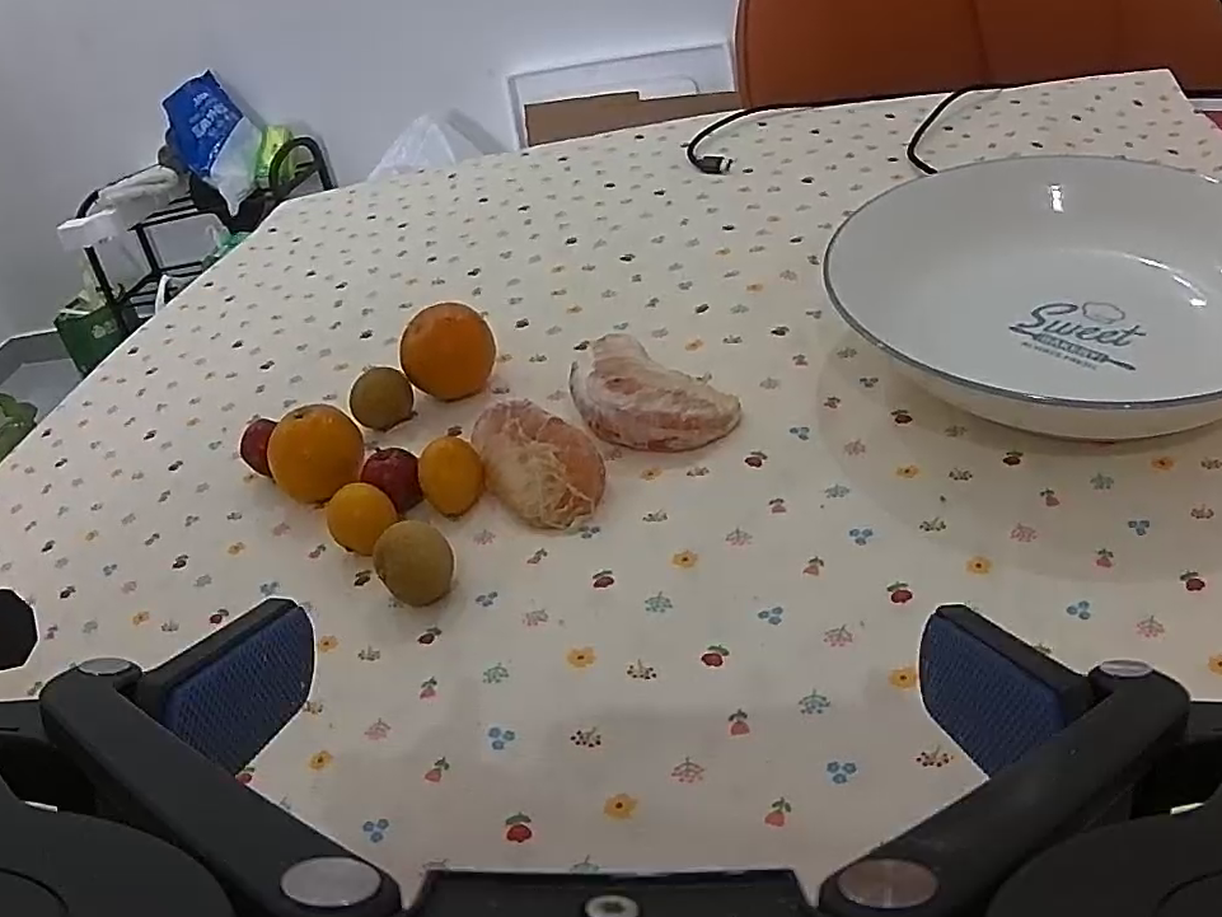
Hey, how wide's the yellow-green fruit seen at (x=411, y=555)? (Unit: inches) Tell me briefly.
Approximately 1.1 inches.
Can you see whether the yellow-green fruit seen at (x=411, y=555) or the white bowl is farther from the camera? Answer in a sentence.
It would be the white bowl.
